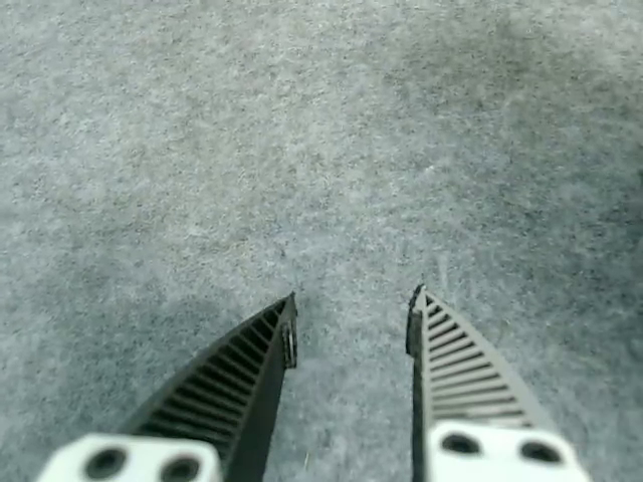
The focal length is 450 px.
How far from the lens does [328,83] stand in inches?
9.46

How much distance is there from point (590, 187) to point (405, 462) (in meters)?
0.133

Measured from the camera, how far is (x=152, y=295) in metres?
0.195

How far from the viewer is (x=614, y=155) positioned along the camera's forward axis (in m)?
0.195

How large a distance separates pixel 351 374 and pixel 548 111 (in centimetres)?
15.0

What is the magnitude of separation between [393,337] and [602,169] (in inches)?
4.54

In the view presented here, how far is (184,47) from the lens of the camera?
10.74 inches

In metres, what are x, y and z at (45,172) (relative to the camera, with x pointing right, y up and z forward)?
(-0.145, 0.035, 0.240)

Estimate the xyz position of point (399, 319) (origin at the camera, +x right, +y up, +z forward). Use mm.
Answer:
(30, -31, 173)

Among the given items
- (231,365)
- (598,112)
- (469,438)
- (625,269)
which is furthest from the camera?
(598,112)

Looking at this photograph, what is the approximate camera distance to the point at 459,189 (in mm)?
198

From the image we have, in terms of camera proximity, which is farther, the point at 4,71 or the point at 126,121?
the point at 4,71

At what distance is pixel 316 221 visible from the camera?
20.0 centimetres

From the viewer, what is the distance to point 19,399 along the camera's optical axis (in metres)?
0.181

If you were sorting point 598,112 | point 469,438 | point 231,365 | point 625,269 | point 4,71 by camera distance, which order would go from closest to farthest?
point 469,438 < point 231,365 < point 625,269 < point 598,112 < point 4,71

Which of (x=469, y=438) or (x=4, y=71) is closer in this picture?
(x=469, y=438)

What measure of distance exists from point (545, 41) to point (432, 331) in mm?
195

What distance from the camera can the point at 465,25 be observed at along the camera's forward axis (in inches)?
9.67

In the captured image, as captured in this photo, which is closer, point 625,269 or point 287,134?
point 625,269

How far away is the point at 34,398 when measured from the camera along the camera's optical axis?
18.1 cm

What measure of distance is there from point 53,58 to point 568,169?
0.301 metres

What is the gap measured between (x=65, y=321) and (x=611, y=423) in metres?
0.211

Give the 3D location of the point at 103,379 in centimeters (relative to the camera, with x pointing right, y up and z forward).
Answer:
(-8.6, -5.5, 18.1)
